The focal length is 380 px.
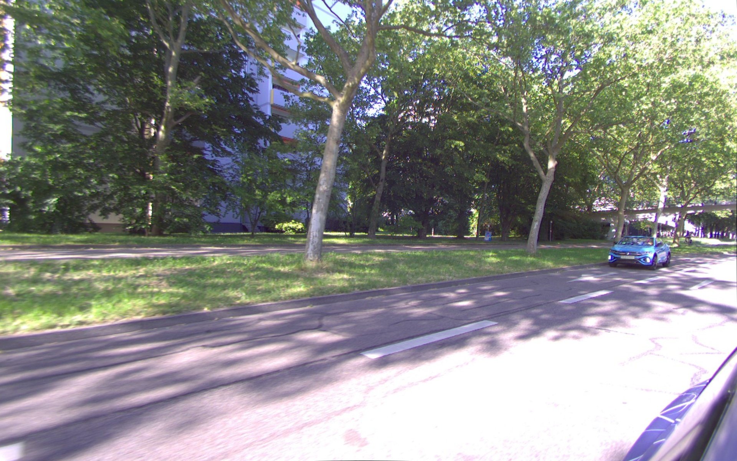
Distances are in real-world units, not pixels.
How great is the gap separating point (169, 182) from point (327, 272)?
9955 mm

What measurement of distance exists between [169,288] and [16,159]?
1706 centimetres

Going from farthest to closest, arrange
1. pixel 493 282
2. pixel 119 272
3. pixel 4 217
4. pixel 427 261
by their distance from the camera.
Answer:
pixel 4 217
pixel 427 261
pixel 493 282
pixel 119 272

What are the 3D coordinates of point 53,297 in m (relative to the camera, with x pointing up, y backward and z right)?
(-1.13, -6.29, -5.12)

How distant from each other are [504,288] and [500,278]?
227 centimetres

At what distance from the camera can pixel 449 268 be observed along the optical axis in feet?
39.4

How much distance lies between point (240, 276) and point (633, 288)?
34.3 feet

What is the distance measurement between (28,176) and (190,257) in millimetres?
9592

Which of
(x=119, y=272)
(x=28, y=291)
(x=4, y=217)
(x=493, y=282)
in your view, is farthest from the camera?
(x=4, y=217)

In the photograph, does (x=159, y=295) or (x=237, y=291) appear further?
(x=237, y=291)

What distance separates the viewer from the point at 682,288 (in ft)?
34.4

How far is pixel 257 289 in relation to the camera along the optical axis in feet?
26.0

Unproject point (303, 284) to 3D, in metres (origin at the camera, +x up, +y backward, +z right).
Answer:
(-1.23, -8.29, -1.31)

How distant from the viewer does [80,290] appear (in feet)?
22.3

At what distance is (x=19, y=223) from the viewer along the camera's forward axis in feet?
47.5

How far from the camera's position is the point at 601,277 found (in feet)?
42.4

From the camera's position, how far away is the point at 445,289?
9853mm

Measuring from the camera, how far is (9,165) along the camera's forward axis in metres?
14.9

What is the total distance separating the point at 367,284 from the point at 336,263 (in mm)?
2093

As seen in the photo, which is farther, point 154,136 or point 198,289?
point 154,136

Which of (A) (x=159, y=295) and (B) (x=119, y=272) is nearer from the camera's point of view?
(A) (x=159, y=295)

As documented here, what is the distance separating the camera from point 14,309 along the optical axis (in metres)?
5.53

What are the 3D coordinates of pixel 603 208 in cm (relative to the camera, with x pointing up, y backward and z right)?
(250, -5463, 3439)
